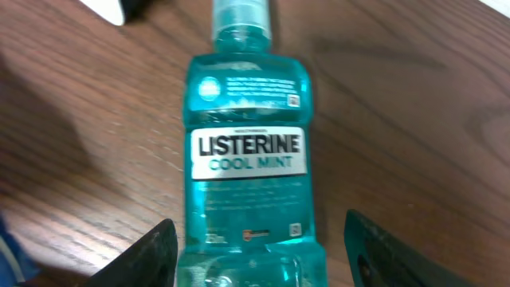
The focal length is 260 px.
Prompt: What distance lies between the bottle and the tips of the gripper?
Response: 18 mm

